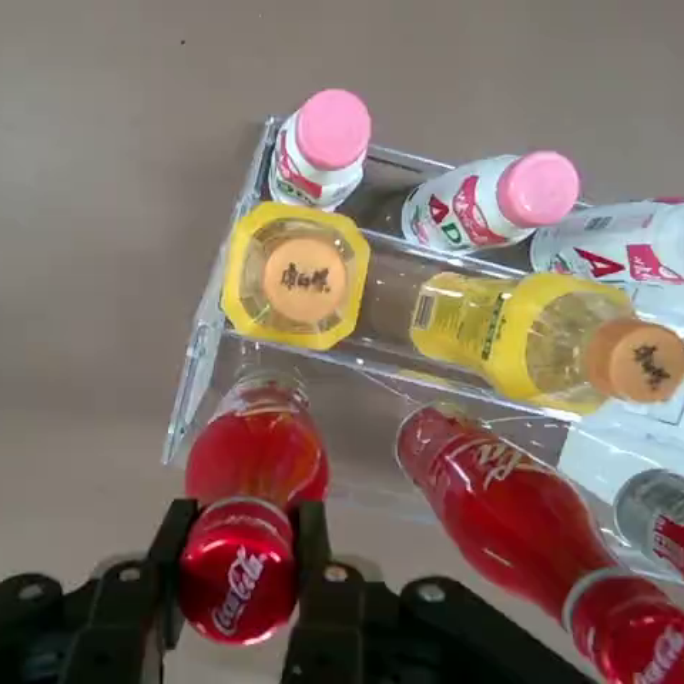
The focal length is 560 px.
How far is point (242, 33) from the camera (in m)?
0.46
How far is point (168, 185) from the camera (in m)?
0.48
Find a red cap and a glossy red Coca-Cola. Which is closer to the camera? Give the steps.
Red cap: at (237, 587), depth: about 12.1 cm
Glossy red Coca-Cola: at (515, 519), depth: about 19.7 cm
Compare the depths: 12.1 < 19.7
Closer to the camera: red cap
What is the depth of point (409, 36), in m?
0.47
